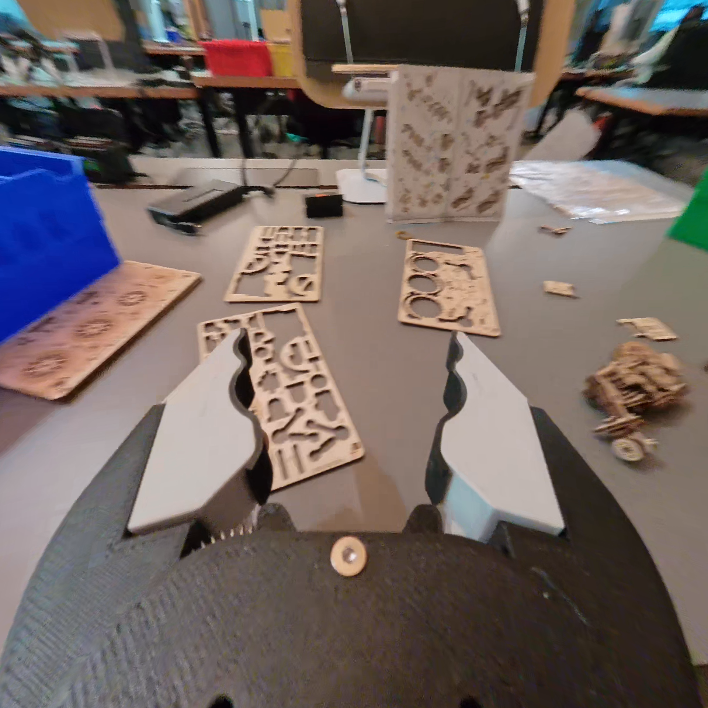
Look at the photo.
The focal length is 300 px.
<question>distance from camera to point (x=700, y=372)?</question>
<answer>9.5 inches</answer>
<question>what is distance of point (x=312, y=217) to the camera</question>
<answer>16.8 inches</answer>
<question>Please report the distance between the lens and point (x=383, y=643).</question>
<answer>1.6 inches</answer>
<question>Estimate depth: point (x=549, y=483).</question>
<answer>2.6 inches</answer>
